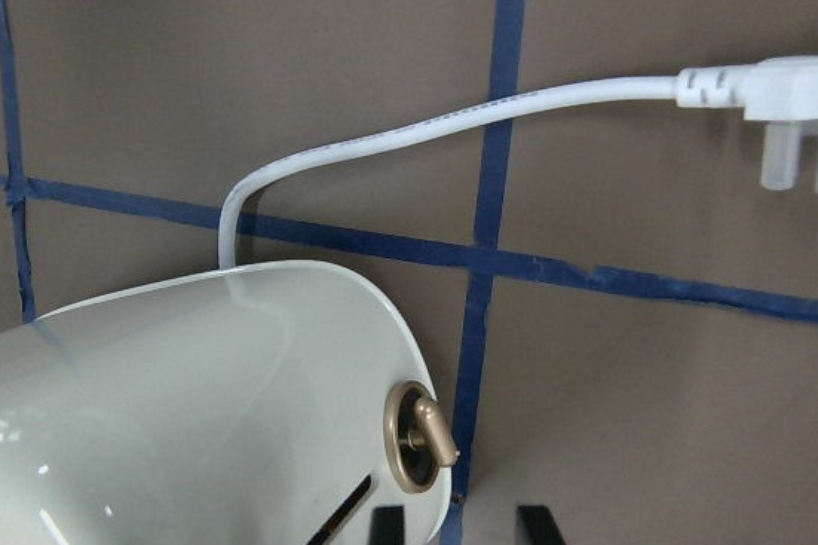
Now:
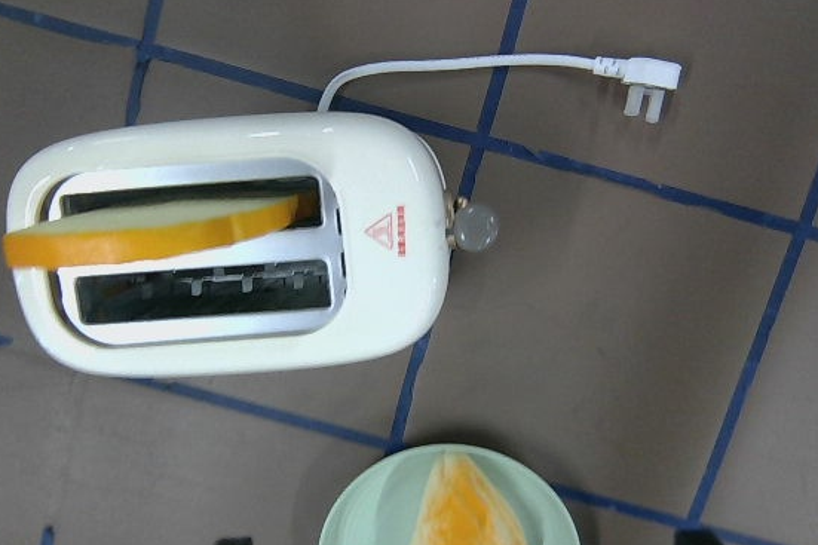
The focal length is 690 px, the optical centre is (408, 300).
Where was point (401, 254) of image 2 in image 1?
out of view
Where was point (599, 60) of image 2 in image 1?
[686, 77]
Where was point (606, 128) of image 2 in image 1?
[732, 209]
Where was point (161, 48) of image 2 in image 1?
[32, 182]
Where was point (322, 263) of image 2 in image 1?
out of view
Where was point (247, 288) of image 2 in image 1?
out of view
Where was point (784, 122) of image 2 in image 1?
out of view
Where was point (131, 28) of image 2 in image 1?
out of view
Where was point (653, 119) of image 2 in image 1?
out of view
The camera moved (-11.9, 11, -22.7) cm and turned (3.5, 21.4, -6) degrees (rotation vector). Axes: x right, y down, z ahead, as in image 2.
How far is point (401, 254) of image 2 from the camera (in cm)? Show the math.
Same point in image 1: out of view, so can't triangulate
Depth by eye ≈ 33.8 cm
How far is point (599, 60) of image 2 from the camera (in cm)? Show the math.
Same point in image 1: (686, 77)
Lens distortion: small
Corrected for the turn = (686, 77) rotated by (-3.5, -21.4, 6) degrees = (430, 153)
Shift in x = 430 - 599 = -169 px
Pixels from centre = 430 - 408 = 22 px
Depth = (focal length × move right - pixels from centre × move ahead) / shift = (690 × (-11.9) - 22 × (-22.7)) / (-169) = (-8211 - (-499.4)) / (-169) = -7711.6 / (-169) = 45.6 cm
